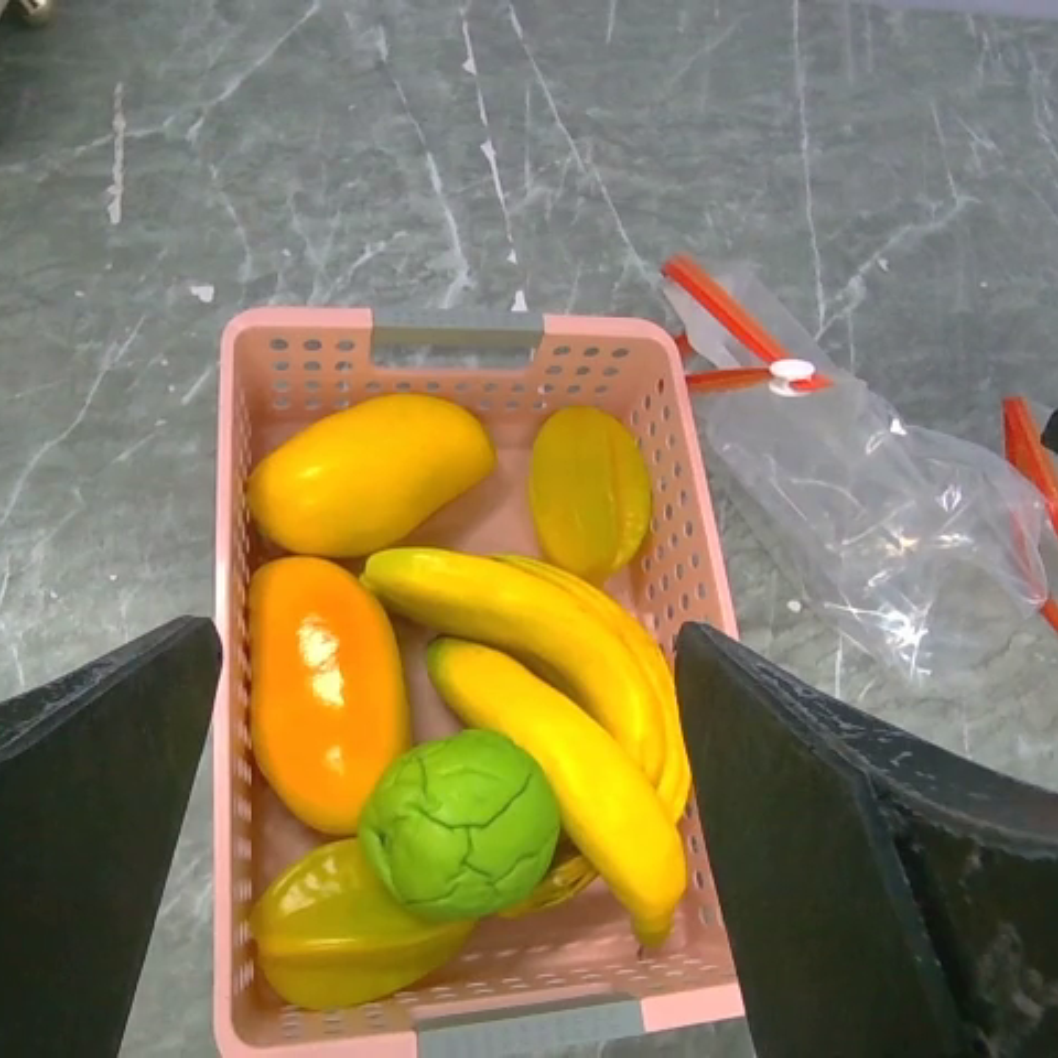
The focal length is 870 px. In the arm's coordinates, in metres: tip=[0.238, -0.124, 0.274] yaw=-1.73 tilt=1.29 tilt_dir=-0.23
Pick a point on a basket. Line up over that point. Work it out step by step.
Basket: at (552, 979)
Where the gripper would land: (375, 780)
Error right in the picture ≈ 0.079 m
Error up in the picture ≈ -0.068 m
Picture right, in the arm's axes = (cos(yaw), sin(yaw)) = (cos(-1.73), sin(-1.73)) = (-0.159, -0.987)
Picture up, in the arm's axes = (-sin(yaw), cos(yaw)) = (0.987, -0.159)
Move = error right · picture right + error up · picture up = 0.079 · (-0.159, -0.987) + (-0.068) · (0.987, -0.159) = (-0.080, -0.067) m
New position = tip + move = (0.238, -0.124) + (-0.080, -0.067) = (0.158, -0.191) m
Distance to move = √((-0.080)² + (-0.067)²) = 0.104 m
Lined up before moving (within 0.02 m)? 0.104 ≥ 0.02, so no
